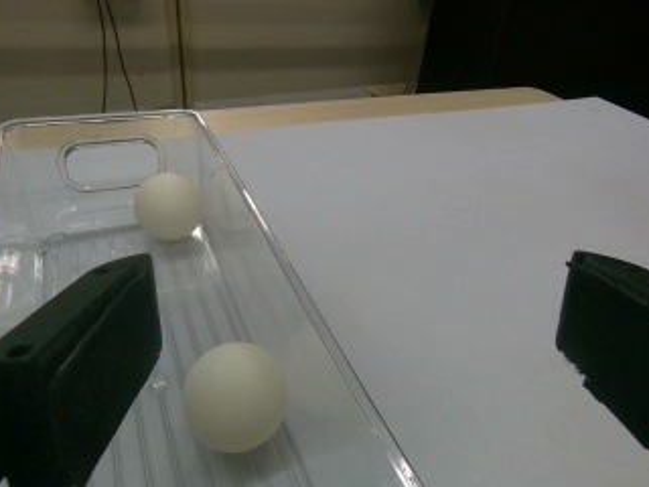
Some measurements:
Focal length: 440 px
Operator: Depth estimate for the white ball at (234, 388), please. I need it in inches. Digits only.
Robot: 6.2
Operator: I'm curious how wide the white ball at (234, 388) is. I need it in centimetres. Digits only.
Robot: 3.8
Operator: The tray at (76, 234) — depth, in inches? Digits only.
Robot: 10.6
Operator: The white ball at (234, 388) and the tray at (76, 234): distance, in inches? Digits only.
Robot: 6.8
